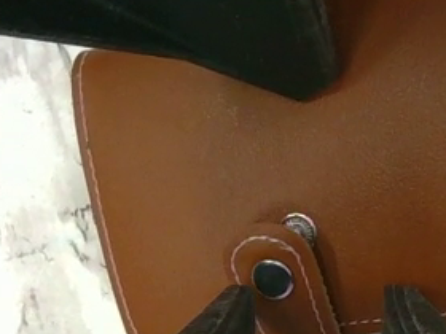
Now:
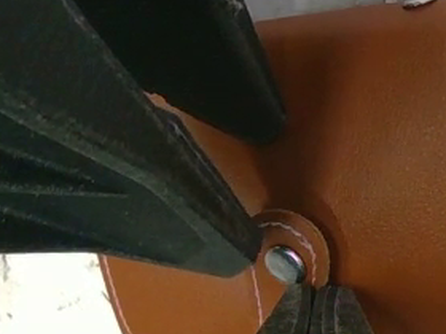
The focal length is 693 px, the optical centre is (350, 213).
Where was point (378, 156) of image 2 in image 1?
[397, 130]
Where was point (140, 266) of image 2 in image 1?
[130, 212]
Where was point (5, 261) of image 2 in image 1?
out of view
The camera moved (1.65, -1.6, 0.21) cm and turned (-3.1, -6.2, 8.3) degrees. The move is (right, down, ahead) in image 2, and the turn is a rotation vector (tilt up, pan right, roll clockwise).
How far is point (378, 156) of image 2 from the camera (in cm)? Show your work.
In image 1: (397, 130)
Lens distortion: small
Without the rotation = (397, 130) rotated by (3.1, 6.2, -8.3) degrees = (458, 79)
Shift in x = 458 − 378 = 80 px
Pixels from centre = 458 − 350 = 108 px
Depth = (focal length × move right − pixels from centre × move ahead) ÷ shift = (693 × 1.65 − 108 × 0.21) ÷ 80 = (1143.45 − 22.68) ÷ 80 = 1120.77 ÷ 80 = 14.0 cm
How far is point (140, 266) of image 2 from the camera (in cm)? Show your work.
In image 1: (130, 212)
Lens distortion: small
Without the rotation = (130, 212) rotated by (3.1, 6.2, -8.3) degrees = (209, 201)
Shift in x = 209 − 140 = 69 px
Pixels from centre = 209 − 350 = -141 px
Depth = (focal length × move right − pixels from centre × move ahead) ÷ shift = (693 × 1.65 − (-141) × 0.21) ÷ 69 = (1143.45 − (-29.61)) ÷ 69 = 1173.06 ÷ 69 = 17.0 cm
